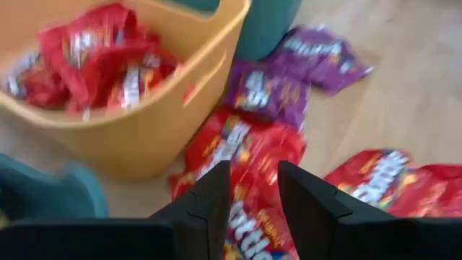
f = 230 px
Tell me the distance from the viewpoint to the red packet at column 245, row 155. (in centimeters) Just the number.
15.5
Quick check: how far is the spot at pixel column 325, row 37 from the red packet at column 245, row 155? (in centimeters) Just the number.
17.2
What's the straight distance from the spot at pixel column 178, row 119 over to the spot at pixel column 409, row 54? (in centimeters) Just the number.
29.1
